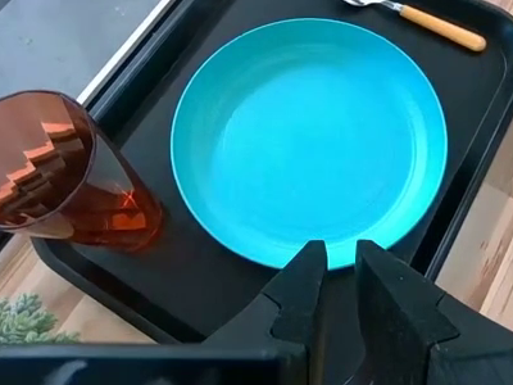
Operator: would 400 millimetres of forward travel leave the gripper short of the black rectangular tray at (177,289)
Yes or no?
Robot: No
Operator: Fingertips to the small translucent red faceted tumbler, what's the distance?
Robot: The fingertips are 278 millimetres from the small translucent red faceted tumbler.
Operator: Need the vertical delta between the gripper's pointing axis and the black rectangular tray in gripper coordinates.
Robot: Target offset 155 millimetres down.
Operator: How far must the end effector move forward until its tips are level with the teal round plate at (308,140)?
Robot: 308 millimetres from the fingertips.
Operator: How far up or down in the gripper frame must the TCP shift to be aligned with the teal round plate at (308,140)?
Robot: The up/down move of the end effector in its own frame that lines it up with the teal round plate at (308,140) is 40 millimetres down.
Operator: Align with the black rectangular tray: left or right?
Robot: My answer: left.
